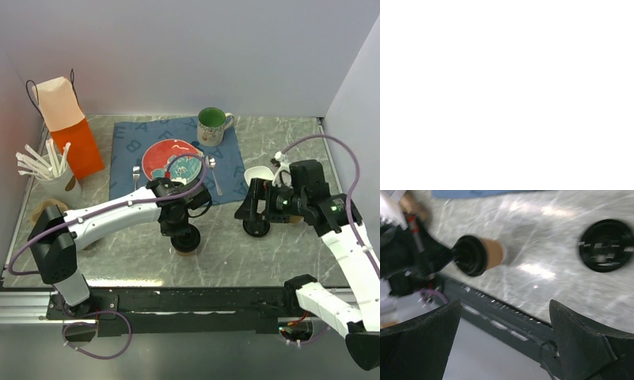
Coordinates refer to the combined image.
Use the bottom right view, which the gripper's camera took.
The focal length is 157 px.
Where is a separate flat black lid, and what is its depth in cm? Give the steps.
Pixel: (606, 245)
Edge pixels: (605, 219), (605, 272)
Size in the image = 272 - 219 = 53 px
Actual size ≈ 8.8 cm
Distance from the camera = focal length × actual size / size in the image = 157 × 8.8 / 53 = 26.1 cm
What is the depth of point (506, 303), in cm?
42.9
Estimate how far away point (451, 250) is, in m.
0.307
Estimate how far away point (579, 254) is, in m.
0.285
